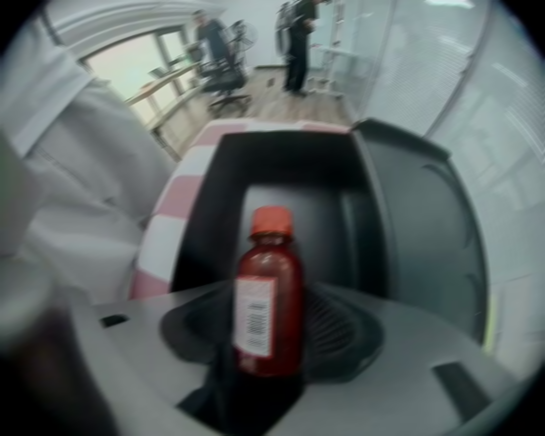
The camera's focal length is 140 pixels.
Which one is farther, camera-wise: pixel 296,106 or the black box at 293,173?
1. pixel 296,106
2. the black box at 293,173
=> 1.
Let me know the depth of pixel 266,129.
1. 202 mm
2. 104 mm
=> 1.
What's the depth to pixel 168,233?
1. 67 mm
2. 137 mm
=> 2.
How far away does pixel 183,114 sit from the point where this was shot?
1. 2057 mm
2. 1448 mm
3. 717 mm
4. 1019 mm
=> 2.
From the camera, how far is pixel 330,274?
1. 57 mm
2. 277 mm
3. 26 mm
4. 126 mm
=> 4.
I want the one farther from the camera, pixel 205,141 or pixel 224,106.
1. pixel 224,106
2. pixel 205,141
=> 1.
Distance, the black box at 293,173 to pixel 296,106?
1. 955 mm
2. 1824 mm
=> 2.
